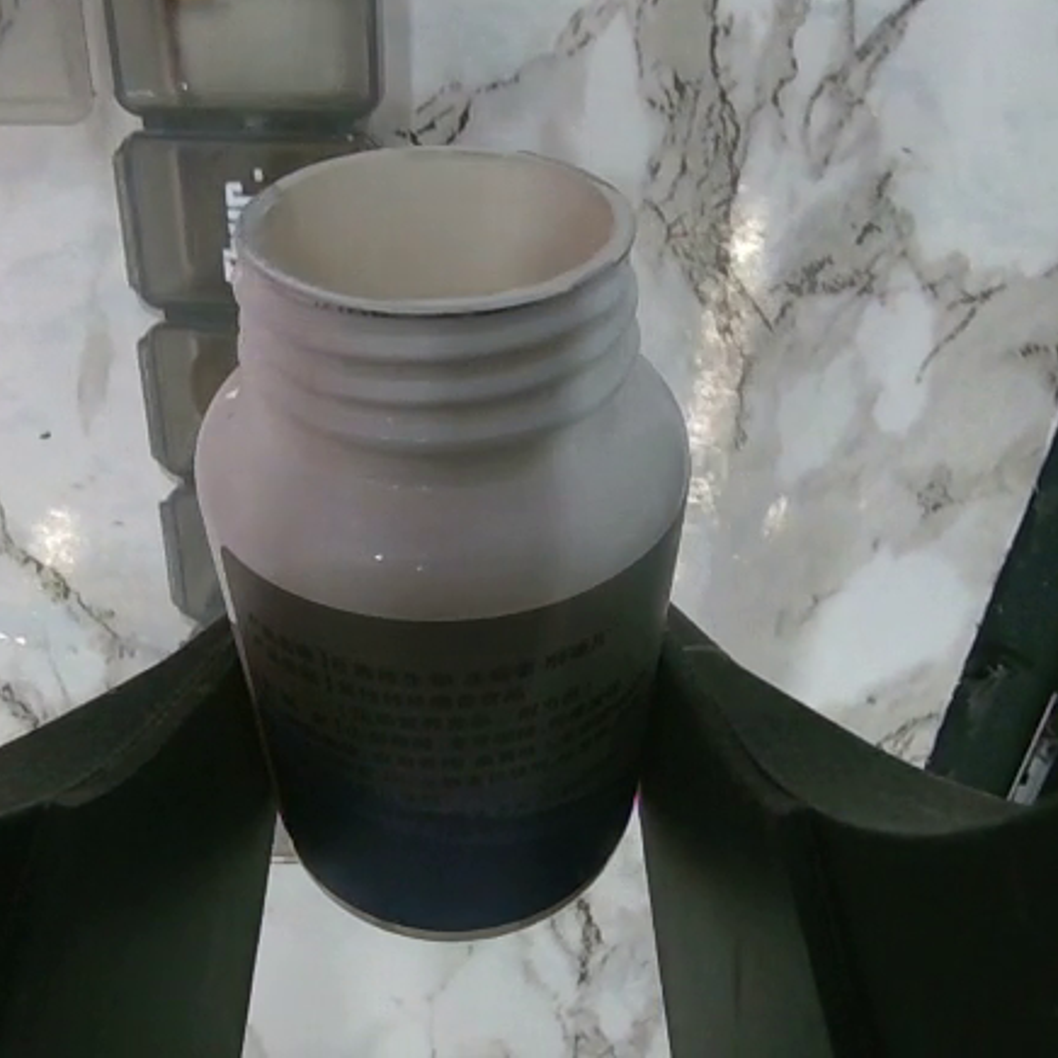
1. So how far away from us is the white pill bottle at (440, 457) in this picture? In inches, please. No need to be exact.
3 inches.
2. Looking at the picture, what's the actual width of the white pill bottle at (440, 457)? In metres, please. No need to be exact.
0.05 metres.
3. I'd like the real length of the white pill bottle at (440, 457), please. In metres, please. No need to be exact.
0.09 metres.
